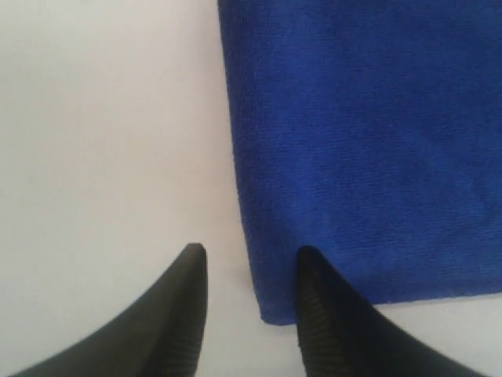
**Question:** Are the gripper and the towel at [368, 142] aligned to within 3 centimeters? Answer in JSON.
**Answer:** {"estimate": false}

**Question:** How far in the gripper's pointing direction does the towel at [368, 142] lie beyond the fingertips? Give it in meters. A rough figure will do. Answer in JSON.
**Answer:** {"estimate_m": 0.03}

